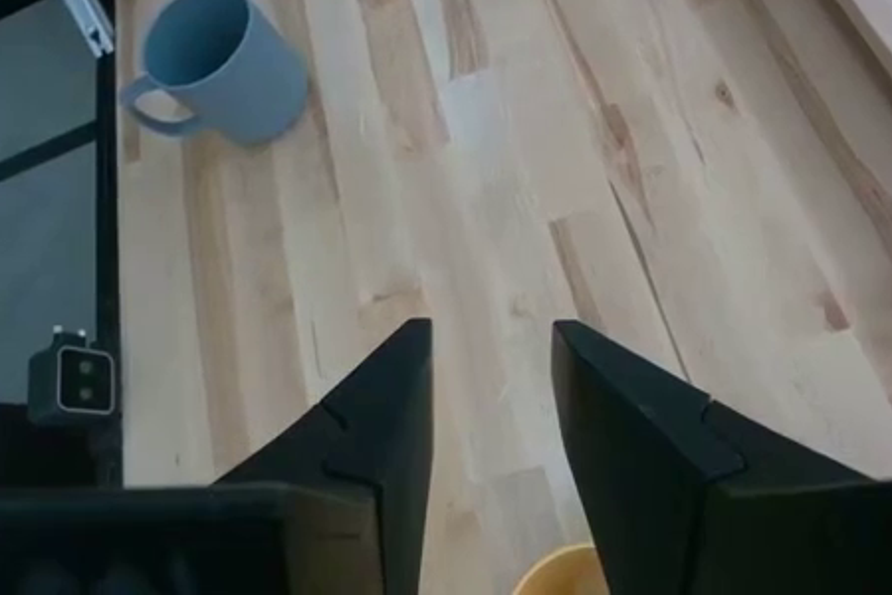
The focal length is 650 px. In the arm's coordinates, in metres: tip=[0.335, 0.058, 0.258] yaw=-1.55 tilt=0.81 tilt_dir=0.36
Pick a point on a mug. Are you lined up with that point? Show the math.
Mug: at (254, 68)
Going straight down, the gripper lands at: (631, 455)
Offset right in the image ~ -0.213 m
Offset up in the image ~ 0.242 m
Image right, in the arm's axes = (cos(yaw), sin(yaw)) = (cos(-1.55), sin(-1.55)) = (0.021, -1.000)
Image up, in the arm's axes = (-sin(yaw), cos(yaw)) = (1.000, 0.021)
Move = offset right * image right + offset up * image up = -0.213 * (0.021, -1.000) + 0.242 * (1.000, 0.021) = (0.238, 0.218) m
Target = tip + move = (0.335, 0.058) + (0.238, 0.218) = (0.573, 0.276) m
Length of the move = sqrt(0.238**2 + 0.218**2) = 0.323 m
Lined up (within 0.02 m)? 0.323 >= 0.02, so no
